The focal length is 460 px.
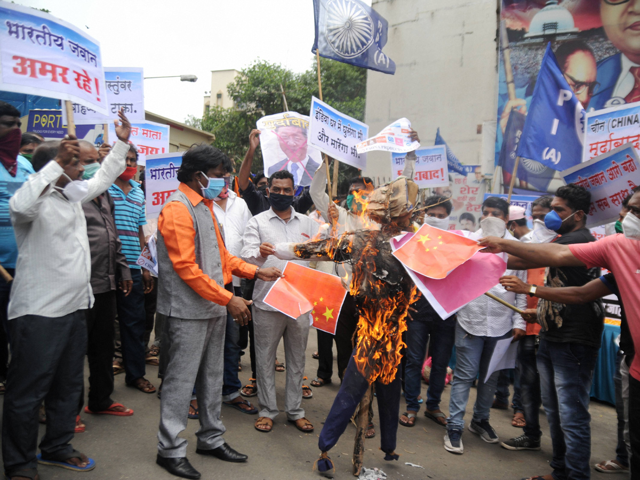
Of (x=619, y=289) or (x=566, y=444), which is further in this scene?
(x=566, y=444)

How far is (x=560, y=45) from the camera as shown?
11219mm

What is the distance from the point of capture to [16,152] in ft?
12.0

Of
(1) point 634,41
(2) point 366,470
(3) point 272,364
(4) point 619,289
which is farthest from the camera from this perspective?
(1) point 634,41

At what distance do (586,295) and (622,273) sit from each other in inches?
20.3

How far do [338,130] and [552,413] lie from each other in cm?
377

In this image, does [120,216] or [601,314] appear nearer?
[601,314]

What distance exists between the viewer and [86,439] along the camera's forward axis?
390 centimetres

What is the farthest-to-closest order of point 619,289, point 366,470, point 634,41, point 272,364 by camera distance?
point 634,41 > point 272,364 > point 366,470 > point 619,289

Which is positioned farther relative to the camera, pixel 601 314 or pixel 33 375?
pixel 601 314

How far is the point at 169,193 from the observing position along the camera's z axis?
5219 millimetres

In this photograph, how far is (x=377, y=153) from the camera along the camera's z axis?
48.7ft

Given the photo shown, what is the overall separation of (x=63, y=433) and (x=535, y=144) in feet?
18.3

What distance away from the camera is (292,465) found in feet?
12.5

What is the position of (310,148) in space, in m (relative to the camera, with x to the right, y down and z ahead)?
(-0.14, -1.30, 6.55)

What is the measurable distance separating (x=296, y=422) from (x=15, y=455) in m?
2.36

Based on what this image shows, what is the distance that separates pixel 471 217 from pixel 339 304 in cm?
897

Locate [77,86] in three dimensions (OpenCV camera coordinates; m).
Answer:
(-2.05, -1.29, 3.92)

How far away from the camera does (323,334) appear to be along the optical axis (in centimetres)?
603

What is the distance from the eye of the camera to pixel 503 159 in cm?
1187

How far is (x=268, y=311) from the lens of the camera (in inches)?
178

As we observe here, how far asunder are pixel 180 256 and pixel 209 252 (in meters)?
0.31

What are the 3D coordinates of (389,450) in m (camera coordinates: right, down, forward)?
(0.57, 1.71, 3.77)
